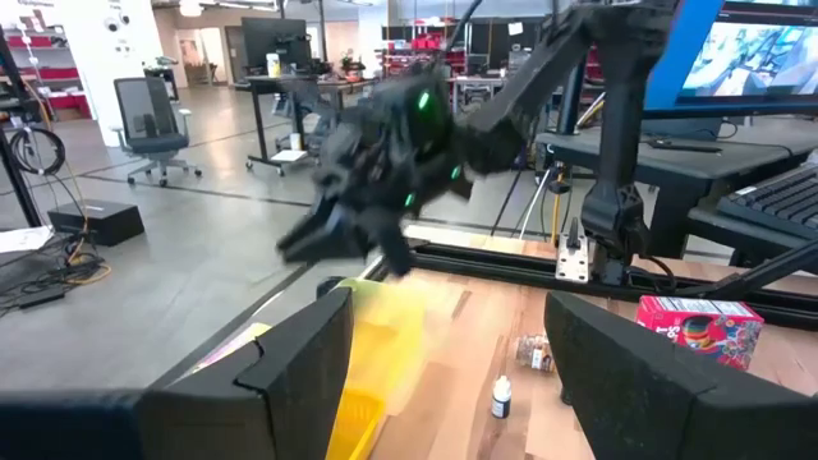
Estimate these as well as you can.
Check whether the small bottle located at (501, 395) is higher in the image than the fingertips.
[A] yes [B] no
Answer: [B]
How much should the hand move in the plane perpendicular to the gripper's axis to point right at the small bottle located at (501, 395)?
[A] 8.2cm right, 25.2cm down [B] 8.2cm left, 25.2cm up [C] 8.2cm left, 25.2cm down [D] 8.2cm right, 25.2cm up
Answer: [A]
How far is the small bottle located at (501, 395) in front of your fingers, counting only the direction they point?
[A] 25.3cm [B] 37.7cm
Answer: [A]
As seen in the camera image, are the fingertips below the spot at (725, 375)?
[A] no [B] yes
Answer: [A]
